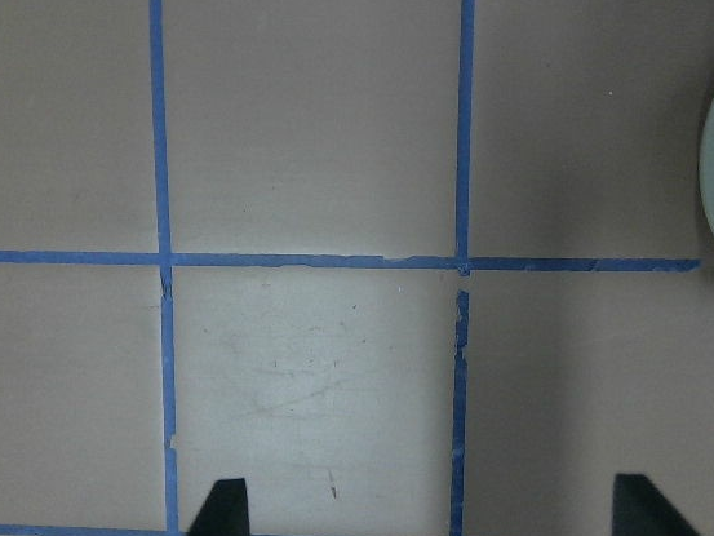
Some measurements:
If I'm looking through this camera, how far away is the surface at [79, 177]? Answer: 0.490m
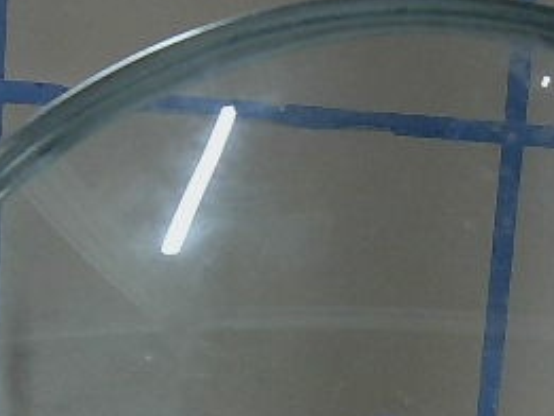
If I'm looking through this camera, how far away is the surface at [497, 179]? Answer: 0.443m
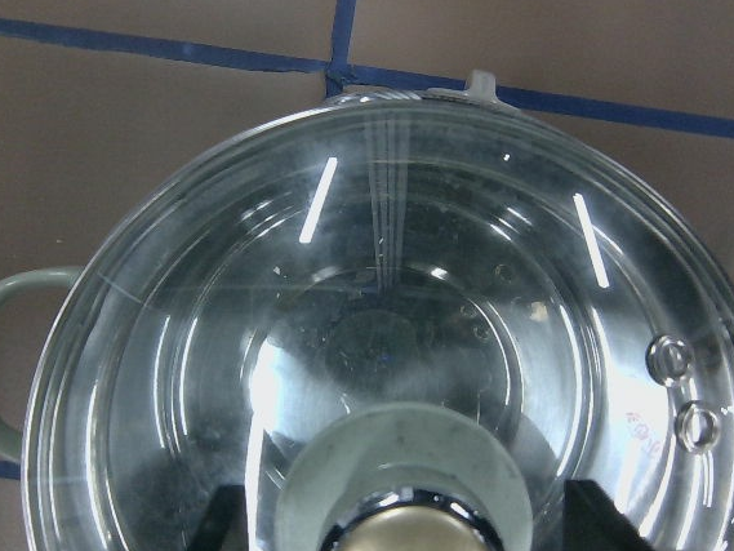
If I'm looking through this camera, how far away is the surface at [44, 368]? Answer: 0.183m
